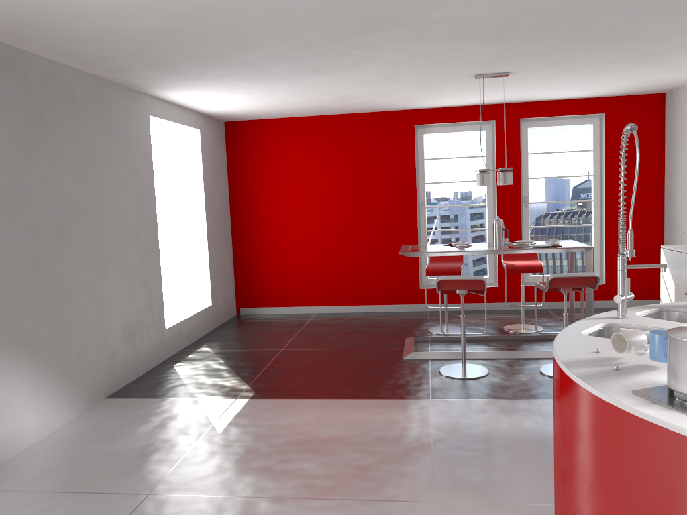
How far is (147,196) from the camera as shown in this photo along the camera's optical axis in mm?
5654

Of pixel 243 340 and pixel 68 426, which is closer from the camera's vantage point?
pixel 68 426

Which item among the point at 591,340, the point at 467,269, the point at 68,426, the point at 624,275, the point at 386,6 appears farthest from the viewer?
the point at 467,269

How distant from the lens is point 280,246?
796cm

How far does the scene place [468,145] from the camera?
7.61m

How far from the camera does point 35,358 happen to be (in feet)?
13.1

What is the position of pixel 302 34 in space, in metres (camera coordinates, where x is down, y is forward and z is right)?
(-1.46, 3.90, -0.27)

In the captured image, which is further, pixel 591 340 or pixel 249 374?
pixel 249 374

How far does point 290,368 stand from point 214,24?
3.05 m

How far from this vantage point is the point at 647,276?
24.2 feet

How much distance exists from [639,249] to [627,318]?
5.02 metres

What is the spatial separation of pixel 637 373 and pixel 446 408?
2314 millimetres

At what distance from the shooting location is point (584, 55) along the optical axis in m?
4.89

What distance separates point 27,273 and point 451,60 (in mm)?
3554

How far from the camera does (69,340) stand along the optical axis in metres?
4.35

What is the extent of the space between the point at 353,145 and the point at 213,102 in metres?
2.03

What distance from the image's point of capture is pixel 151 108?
578 centimetres

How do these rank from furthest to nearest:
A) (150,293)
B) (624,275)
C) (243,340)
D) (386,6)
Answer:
(243,340) > (150,293) > (386,6) > (624,275)

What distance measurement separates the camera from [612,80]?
20.0ft

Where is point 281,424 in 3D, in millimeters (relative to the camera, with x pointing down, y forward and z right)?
(1144, 4067, -424)

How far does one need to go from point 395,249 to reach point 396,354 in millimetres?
2280

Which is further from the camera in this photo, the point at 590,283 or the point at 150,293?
the point at 150,293

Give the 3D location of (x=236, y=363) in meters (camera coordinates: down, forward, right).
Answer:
(1.01, 5.68, -1.02)
